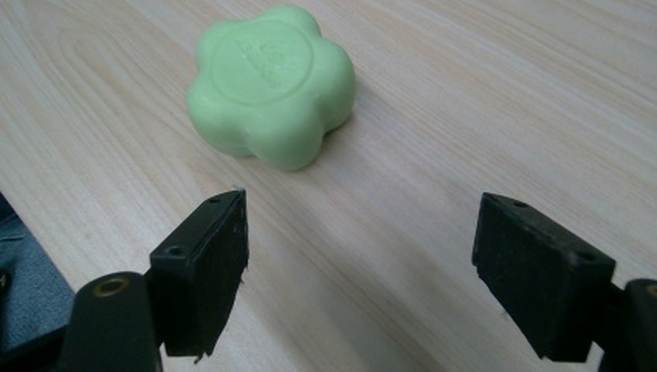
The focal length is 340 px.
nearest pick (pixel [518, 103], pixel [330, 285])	Pixel [330, 285].
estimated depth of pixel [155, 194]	148 mm.
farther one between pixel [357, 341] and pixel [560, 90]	Pixel [560, 90].
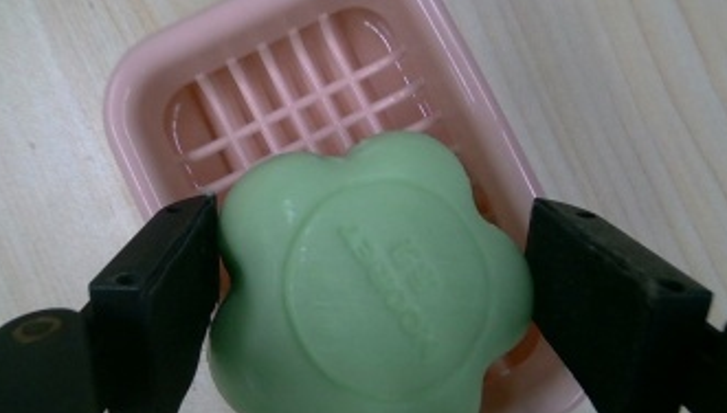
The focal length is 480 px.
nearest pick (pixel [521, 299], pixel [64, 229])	Pixel [521, 299].
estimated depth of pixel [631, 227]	151 mm.
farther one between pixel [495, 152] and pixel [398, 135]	Pixel [495, 152].
